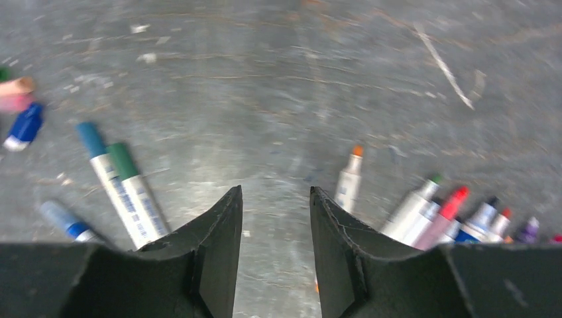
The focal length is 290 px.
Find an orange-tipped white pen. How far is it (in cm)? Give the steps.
Position in the image: (350, 177)
Edges: (339, 175), (360, 180)
Apparent size = sqrt((360 - 339)^2 + (180 - 175)^2) = 22 px
True size ≈ 1.5 cm
Distance = focal length * true size / apparent size = 290 * 1.5 / 22 = 19.8 cm
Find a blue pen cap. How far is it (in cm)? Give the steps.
Position in the image: (90, 137)
Edges: (84, 122), (99, 155)
Apparent size = sqrt((99 - 84)^2 + (155 - 122)^2) = 36 px
True size ≈ 3.0 cm
Distance = focal length * true size / apparent size = 290 * 3.0 / 36 = 24.2 cm
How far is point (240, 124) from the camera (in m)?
0.22
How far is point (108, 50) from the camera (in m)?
0.23
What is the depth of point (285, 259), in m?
0.22
